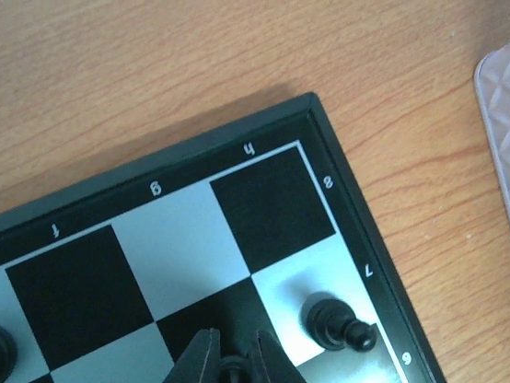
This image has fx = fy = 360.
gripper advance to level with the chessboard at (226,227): 0.03 m
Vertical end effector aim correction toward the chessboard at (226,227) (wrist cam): up
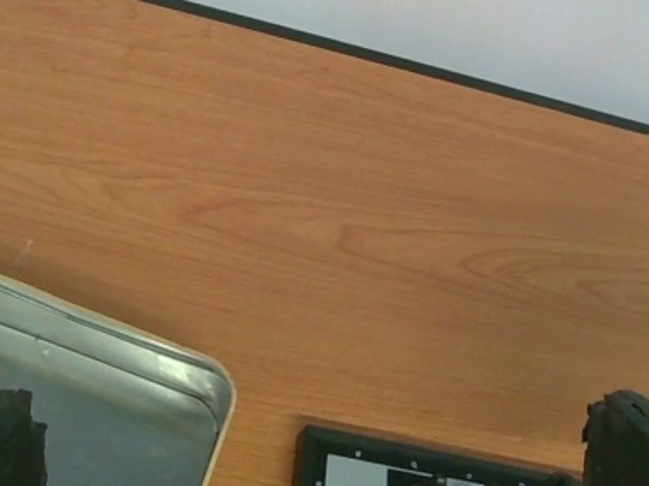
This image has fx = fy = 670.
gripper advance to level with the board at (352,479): 0.18 m
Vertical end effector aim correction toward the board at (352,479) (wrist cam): down
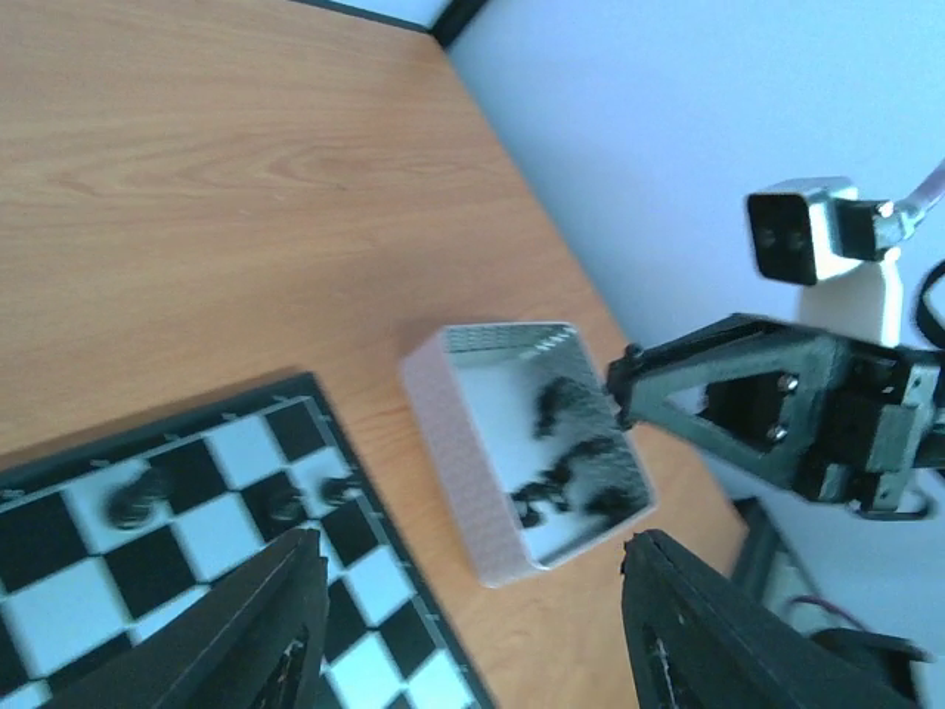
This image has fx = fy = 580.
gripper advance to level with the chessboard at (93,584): 0.10 m
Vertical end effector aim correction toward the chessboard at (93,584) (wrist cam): down
